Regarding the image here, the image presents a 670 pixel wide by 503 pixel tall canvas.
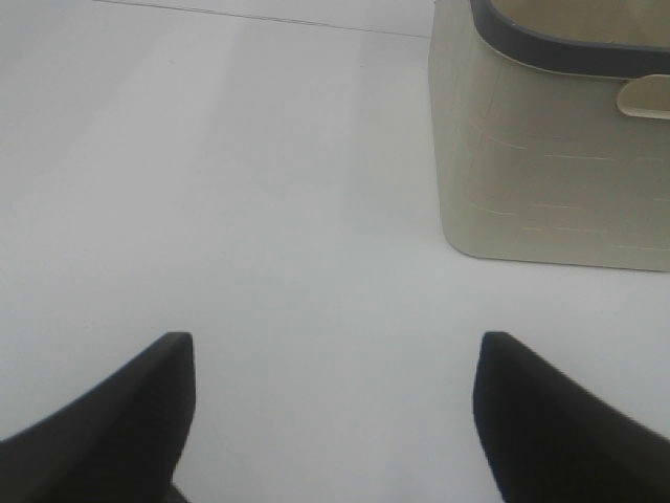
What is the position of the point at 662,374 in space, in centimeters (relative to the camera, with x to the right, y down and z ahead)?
(23.6, 10.2, 38.2)

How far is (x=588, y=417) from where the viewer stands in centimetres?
8.3

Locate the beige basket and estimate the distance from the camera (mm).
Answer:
(555, 157), 335 mm

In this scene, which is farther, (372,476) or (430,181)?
(430,181)

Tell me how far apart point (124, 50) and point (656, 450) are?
650 mm

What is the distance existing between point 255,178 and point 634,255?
0.325 meters

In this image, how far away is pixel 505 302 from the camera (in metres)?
0.417

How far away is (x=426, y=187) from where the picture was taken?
1.624ft

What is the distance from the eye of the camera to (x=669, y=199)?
35.7cm

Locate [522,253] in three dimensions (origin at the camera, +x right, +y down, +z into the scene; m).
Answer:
(0.153, 0.016, 0.429)

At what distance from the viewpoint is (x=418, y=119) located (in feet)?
1.828

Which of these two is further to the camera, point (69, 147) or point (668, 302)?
point (69, 147)

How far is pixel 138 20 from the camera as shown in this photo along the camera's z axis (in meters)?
0.649

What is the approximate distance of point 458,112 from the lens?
0.381 m

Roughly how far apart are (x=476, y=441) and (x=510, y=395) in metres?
0.271

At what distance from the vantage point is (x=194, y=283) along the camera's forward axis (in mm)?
412

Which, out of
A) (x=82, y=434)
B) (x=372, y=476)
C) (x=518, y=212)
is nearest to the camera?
(x=82, y=434)

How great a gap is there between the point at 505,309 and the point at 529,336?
0.027 meters
